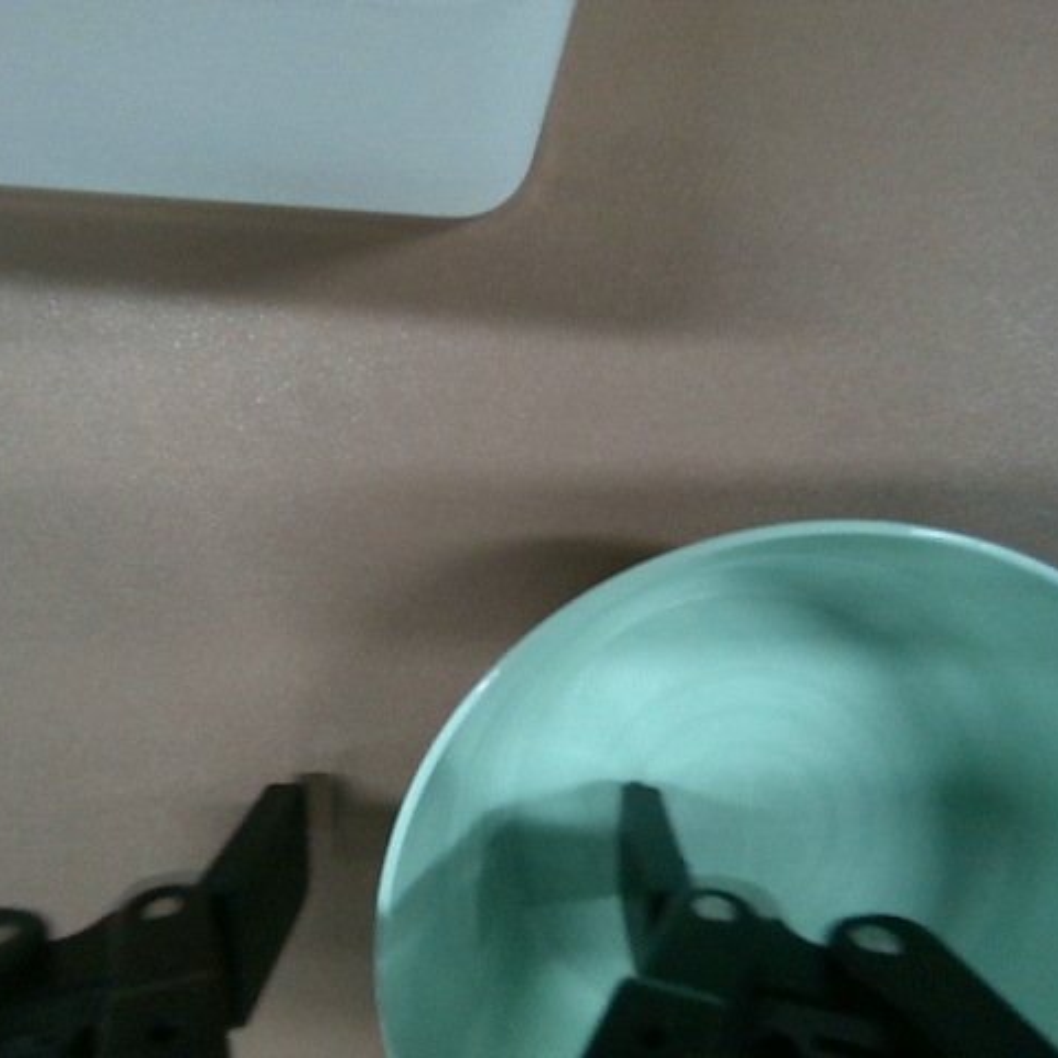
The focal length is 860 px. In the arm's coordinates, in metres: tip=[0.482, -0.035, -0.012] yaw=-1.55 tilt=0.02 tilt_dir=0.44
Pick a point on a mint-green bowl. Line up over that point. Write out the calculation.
Mint-green bowl: pixel (882, 717)
Going straight down, the gripper lands at: (460, 861)
Offset right in the picture ≈ 0.078 m
Offset up in the picture ≈ 0.028 m
Picture right, in the arm's axes = (cos(yaw), sin(yaw)) = (cos(-1.55), sin(-1.55)) = (0.021, -1.000)
Picture up, in the arm's axes = (-sin(yaw), cos(yaw)) = (1.000, 0.021)
Move = offset right × picture right + offset up × picture up = 0.078 × (0.021, -1.000) + 0.028 × (1.000, 0.021) = (0.030, -0.077) m
Target = tip + move = (0.482, -0.035) + (0.030, -0.077) = (0.512, -0.112) m
Length of the move = √(0.030² + (-0.077)²) = 0.083 m
Already lined up (within 0.02 m)? 0.083 ≥ 0.02, so no
